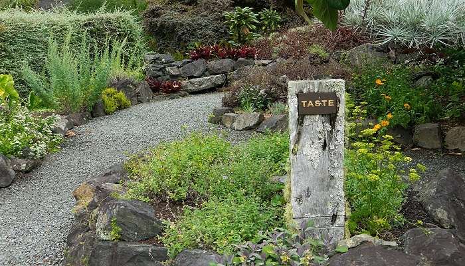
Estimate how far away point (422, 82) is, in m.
7.19
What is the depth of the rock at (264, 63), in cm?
1094.5
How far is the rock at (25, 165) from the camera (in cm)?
618.0
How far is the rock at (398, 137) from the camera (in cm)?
610.5
